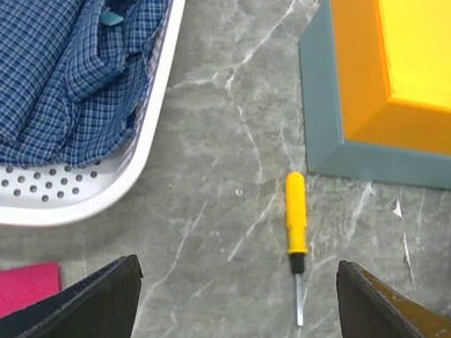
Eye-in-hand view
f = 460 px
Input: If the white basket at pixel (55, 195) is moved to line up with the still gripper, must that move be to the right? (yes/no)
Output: yes
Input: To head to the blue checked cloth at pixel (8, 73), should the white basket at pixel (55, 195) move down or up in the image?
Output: up
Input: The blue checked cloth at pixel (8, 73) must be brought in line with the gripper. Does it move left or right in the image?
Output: right
